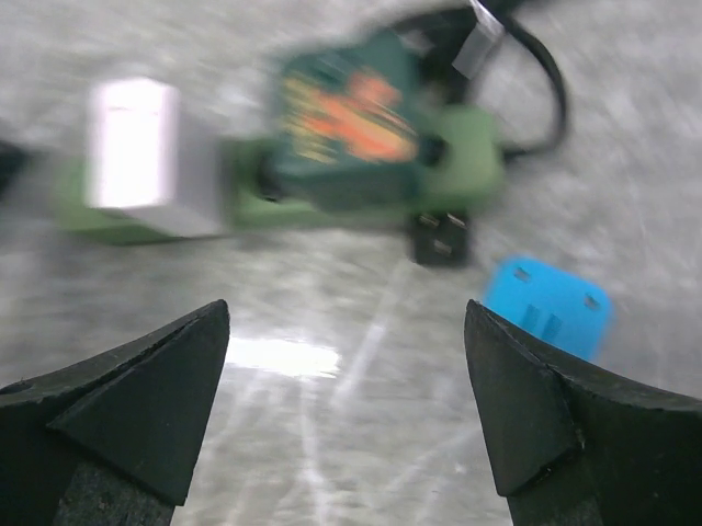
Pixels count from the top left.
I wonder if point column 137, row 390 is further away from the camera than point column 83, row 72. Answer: no
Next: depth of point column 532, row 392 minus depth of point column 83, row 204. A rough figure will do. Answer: -0.16 m
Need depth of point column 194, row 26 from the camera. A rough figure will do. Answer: 0.27 m
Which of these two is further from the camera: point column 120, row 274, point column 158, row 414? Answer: point column 120, row 274
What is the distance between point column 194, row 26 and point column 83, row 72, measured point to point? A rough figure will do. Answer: 0.08 m
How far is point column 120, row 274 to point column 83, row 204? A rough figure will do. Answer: 0.05 m
